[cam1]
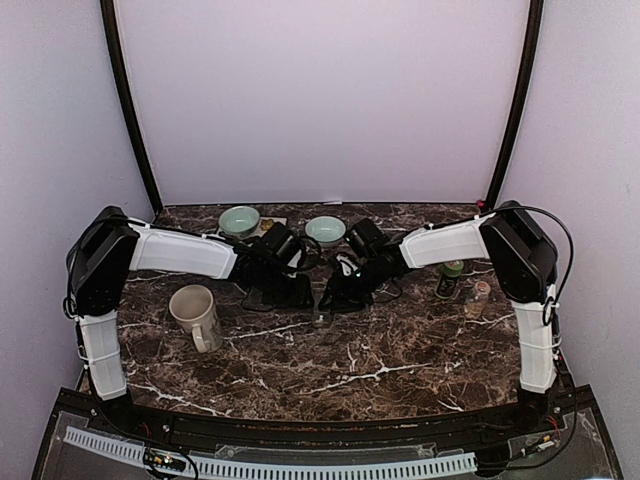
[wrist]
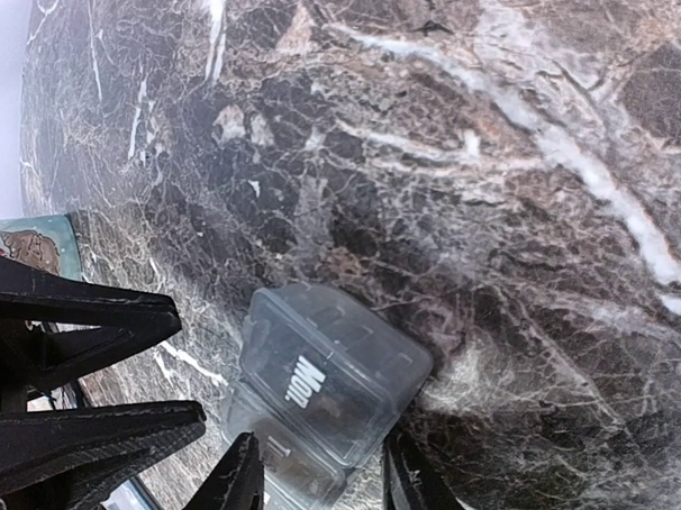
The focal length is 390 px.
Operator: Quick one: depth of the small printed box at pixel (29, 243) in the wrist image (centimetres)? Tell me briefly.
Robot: About 20.8 cm from the camera.
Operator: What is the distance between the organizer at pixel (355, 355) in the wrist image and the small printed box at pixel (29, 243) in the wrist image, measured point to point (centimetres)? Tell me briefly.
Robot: Close to 26.0 cm.
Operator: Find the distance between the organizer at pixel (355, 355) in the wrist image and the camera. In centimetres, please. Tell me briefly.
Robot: Roughly 7.2 cm.
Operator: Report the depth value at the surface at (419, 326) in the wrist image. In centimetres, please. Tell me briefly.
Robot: Approximately 8.5 cm.
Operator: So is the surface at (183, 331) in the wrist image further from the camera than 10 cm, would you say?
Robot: Yes
